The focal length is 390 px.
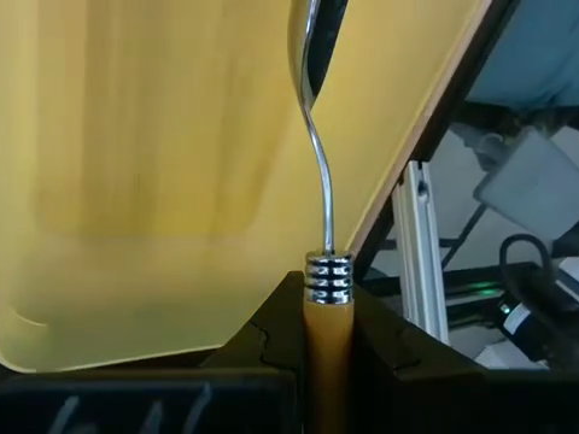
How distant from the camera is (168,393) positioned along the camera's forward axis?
3.4 cm

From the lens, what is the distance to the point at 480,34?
21.0cm

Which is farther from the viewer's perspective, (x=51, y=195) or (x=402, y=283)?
(x=402, y=283)

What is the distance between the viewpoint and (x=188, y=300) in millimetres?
202

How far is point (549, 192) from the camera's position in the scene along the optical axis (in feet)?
1.542

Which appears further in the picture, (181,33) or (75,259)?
(75,259)

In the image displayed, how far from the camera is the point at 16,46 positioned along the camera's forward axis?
5.11 inches

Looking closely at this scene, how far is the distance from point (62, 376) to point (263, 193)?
182 mm

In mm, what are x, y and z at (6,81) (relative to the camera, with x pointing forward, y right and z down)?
(134, -100, -48)

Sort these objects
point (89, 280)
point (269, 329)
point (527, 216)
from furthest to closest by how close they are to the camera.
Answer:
point (527, 216) → point (89, 280) → point (269, 329)

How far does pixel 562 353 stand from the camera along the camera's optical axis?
37.6cm

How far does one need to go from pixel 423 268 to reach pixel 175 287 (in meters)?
0.150

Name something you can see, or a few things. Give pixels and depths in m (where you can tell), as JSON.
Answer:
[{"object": "yellow tray", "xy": [170, 181], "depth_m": 0.188}, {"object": "silver spoon", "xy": [327, 207]}]

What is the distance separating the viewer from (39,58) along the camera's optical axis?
135mm

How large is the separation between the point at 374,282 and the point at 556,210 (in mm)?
345

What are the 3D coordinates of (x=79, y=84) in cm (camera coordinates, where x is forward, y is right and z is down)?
(14.5, -8.0, -5.0)

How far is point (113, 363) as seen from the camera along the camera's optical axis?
0.151m

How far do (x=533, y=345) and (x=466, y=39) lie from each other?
334 millimetres
